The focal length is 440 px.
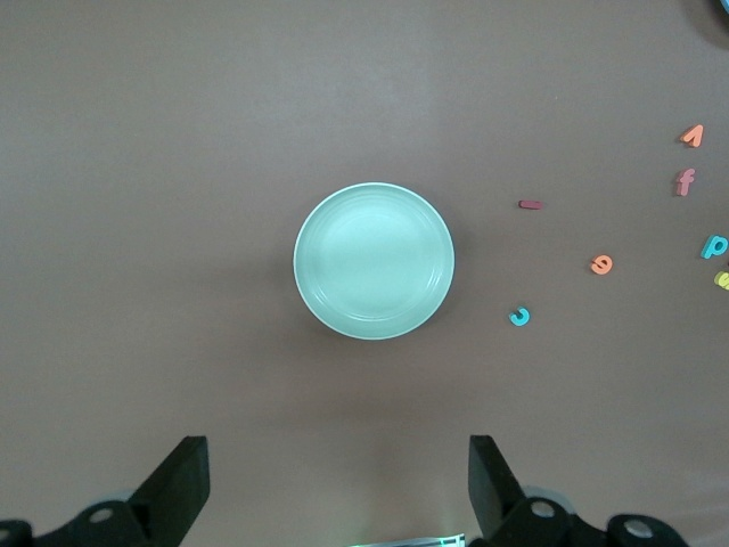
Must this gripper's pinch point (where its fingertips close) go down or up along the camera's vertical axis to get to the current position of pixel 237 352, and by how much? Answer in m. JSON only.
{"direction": "down", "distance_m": 0.038}

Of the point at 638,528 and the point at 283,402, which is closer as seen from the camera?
the point at 638,528

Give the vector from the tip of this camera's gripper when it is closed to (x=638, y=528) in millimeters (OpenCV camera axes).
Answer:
(69, -8, -70)

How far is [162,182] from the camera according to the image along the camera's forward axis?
21.03 inches

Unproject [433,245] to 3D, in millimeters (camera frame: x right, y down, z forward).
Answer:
(82, -41, 557)

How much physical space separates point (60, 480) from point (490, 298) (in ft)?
2.168

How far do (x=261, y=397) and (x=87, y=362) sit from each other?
23.6 cm

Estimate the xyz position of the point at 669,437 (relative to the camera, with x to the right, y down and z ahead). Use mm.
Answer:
(449, 237, 653)

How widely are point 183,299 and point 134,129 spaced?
0.213 meters

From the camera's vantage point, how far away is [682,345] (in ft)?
2.025

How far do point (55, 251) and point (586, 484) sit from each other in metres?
0.814

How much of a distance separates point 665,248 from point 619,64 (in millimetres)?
244

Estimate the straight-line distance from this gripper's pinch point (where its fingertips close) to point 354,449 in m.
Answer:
0.507

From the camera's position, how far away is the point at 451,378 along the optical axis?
2.017ft

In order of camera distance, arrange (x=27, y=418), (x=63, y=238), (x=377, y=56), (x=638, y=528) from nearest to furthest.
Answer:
(x=638, y=528) → (x=377, y=56) → (x=63, y=238) → (x=27, y=418)

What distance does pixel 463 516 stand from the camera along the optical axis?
2.210 ft

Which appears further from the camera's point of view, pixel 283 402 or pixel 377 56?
pixel 283 402

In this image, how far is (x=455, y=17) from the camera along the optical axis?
0.503 metres

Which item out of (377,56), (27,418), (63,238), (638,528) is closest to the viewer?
(638,528)

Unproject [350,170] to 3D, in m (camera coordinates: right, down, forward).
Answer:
(-0.022, -0.132, 0.540)

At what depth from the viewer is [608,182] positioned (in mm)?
556

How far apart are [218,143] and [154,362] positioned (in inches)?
11.95

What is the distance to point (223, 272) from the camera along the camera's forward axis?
56.5 cm

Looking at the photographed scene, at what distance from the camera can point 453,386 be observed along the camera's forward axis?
0.618 m

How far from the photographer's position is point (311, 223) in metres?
0.538

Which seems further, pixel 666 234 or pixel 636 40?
pixel 666 234

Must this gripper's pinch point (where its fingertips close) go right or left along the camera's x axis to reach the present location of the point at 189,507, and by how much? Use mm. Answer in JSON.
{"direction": "left", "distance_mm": 45}
